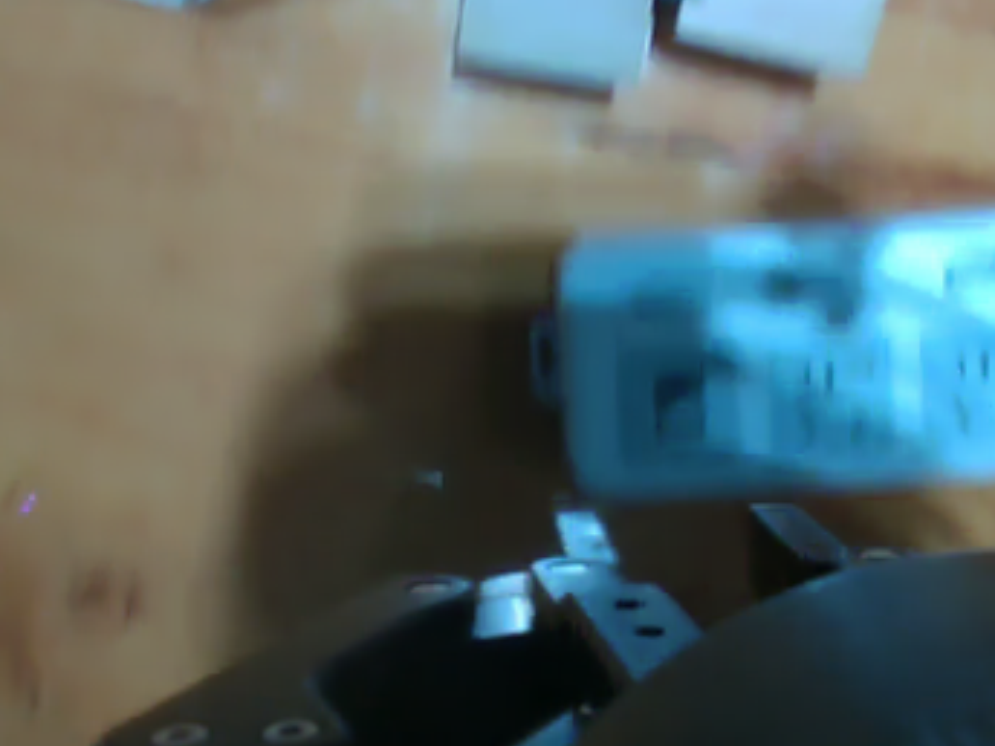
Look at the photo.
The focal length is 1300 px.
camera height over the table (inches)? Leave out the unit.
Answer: 15
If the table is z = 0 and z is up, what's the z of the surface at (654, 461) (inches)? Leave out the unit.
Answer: 1
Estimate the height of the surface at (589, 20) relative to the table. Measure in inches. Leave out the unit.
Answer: 2
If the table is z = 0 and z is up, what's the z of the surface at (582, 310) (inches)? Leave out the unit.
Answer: 1
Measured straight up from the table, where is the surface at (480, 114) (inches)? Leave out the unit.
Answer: 0
